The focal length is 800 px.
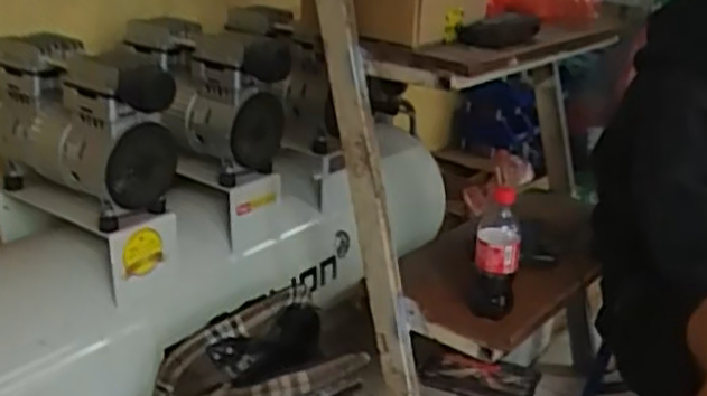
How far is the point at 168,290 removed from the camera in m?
1.206

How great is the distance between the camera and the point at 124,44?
1.138 meters

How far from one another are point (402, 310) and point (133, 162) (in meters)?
0.433

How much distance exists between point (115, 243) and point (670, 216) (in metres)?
0.761

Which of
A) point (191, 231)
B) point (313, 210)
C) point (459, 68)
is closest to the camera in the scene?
point (459, 68)

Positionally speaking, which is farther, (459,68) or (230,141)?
(230,141)

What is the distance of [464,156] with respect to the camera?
6.743ft

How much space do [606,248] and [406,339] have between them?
33.6 cm

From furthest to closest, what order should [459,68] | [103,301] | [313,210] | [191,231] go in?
1. [313,210]
2. [191,231]
3. [103,301]
4. [459,68]

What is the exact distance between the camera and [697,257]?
1.115m

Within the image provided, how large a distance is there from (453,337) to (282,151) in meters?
0.424

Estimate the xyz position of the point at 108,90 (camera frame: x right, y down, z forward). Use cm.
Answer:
(-28.4, -12.5, 92.7)

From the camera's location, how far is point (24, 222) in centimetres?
110.1

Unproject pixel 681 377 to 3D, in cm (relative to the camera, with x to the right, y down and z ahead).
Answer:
(48.1, 26.3, 117.4)

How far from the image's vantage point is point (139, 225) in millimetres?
1029

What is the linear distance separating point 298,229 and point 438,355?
0.444m

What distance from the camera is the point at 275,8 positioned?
46.13 inches

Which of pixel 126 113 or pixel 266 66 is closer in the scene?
pixel 126 113

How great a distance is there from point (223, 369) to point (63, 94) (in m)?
0.410

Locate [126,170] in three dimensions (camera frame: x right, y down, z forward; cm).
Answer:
(-28.6, -3.5, 100.8)

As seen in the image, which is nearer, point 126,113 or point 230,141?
point 126,113

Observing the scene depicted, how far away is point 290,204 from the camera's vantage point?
1.352 meters

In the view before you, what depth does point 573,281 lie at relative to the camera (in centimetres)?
122.9
